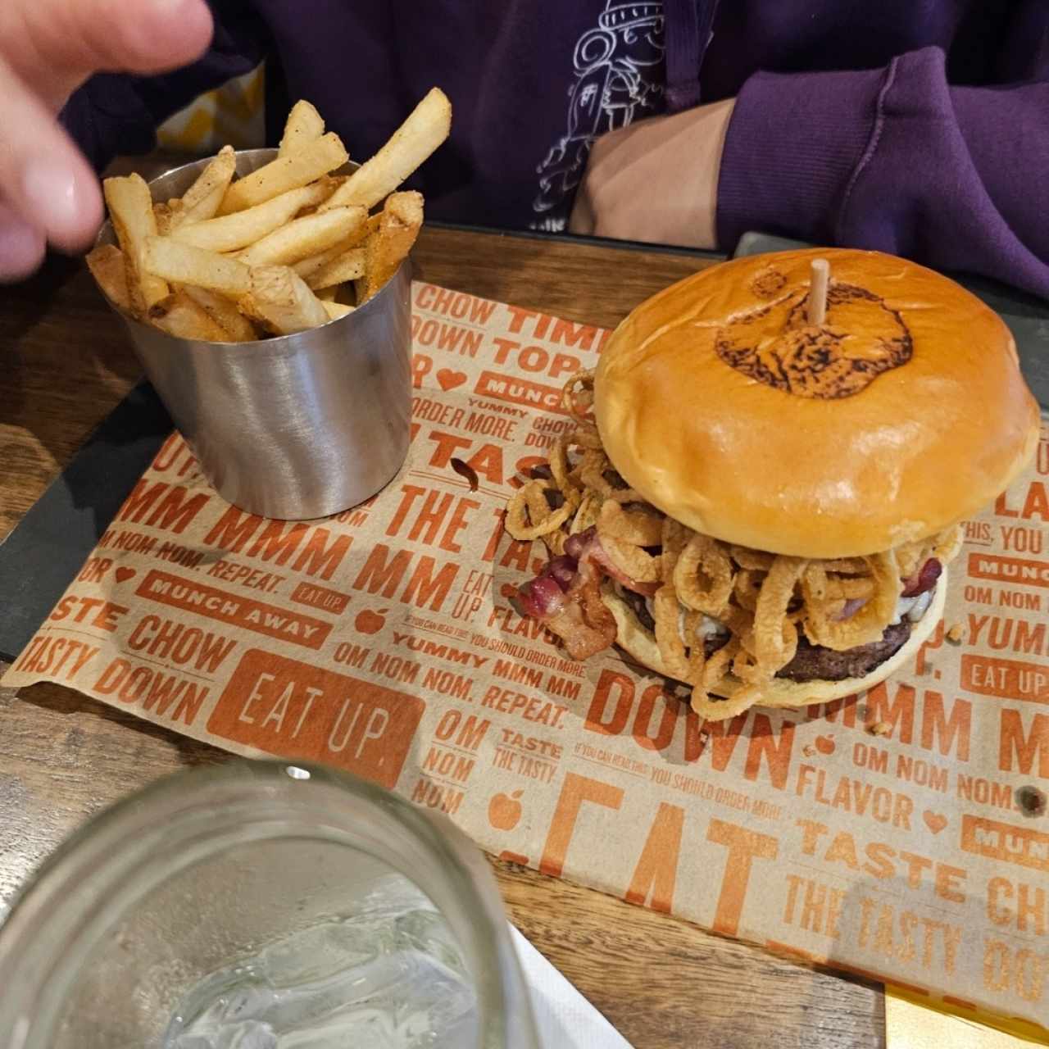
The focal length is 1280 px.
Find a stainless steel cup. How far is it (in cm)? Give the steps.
Location: (291, 397)
Edges: (98, 237), (392, 476)
Apparent size = sqrt((392 - 98)^2 + (476 - 237)^2) = 379 px
True size: about 11.0 cm
Depth = focal length * true size / apparent size = 1280 * 11.0 / 379 = 37.2 cm
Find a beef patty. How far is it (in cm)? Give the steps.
Location: (808, 651)
Edges: (638, 621), (894, 655)
Apparent size = sqrt((894 - 638)^2 + (655 - 621)^2) = 258 px
True size: about 6.7 cm
Depth = focal length * true size / apparent size = 1280 * 6.7 / 258 = 33.2 cm
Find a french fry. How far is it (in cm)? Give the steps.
Location: (251, 221)
Edges: (182, 242), (329, 192)
Apparent size = sqrt((329 - 182)^2 + (242 - 192)^2) = 155 px
True size: about 4.1 cm
Depth = focal length * true size / apparent size = 1280 * 4.1 / 155 = 33.9 cm
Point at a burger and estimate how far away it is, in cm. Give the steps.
Location: (774, 476)
Edges: (556, 632), (996, 317)
Apparent size = sqrt((996 - 556)^2 + (632 - 317)^2) = 541 px
True size: about 13.6 cm
Depth = focal length * true size / apparent size = 1280 * 13.6 / 541 = 32.2 cm
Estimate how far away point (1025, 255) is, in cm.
41.0
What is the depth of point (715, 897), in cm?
31.6
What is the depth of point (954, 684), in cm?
35.2
